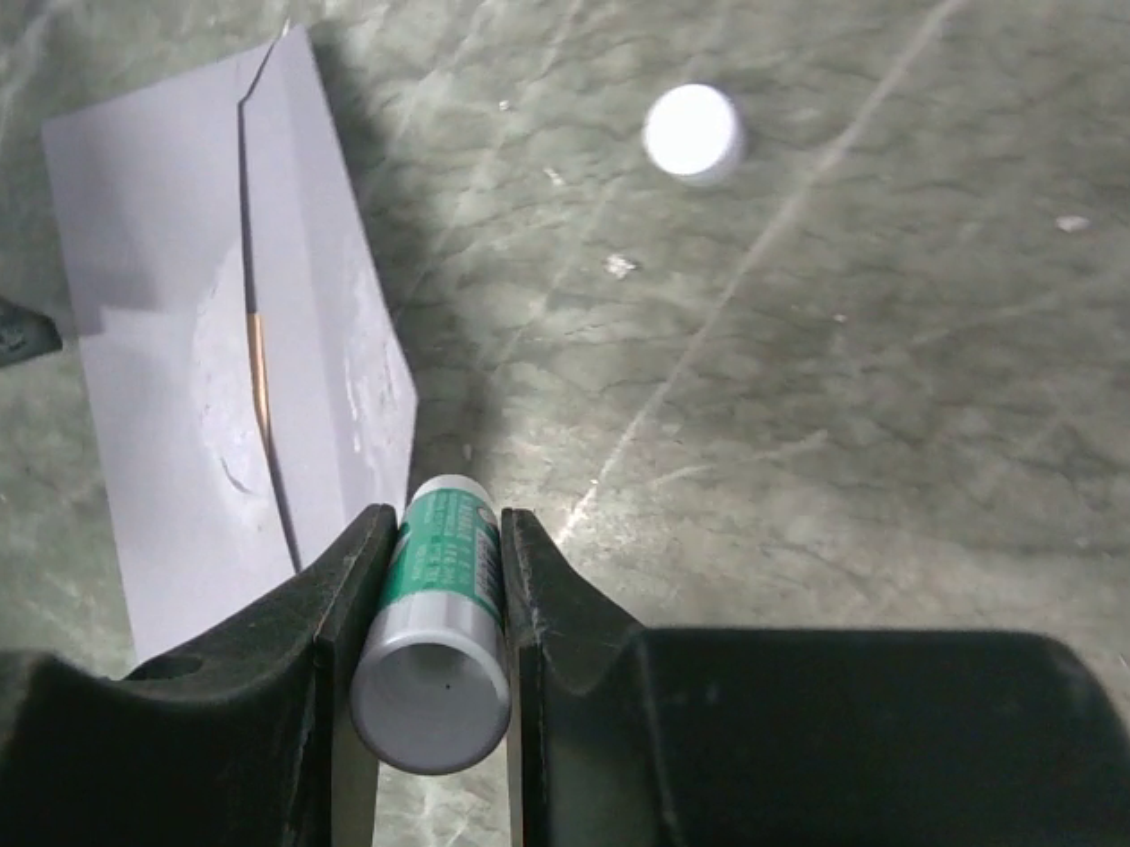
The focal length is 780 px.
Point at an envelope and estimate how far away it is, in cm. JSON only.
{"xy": [167, 342], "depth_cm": 27.2}
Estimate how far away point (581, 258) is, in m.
0.209
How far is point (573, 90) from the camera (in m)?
0.202
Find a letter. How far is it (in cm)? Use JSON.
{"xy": [258, 375], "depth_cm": 25.8}
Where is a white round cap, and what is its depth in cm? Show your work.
Pixel: (695, 131)
Opposite edges: (642, 135), (744, 135)
Size in pixels = 744 - 642 = 102 px
True size ~ 2.2 cm
Depth = focal length * true size / size in pixels = 780 * 2.2 / 102 = 16.8 cm
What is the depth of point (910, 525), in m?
0.186
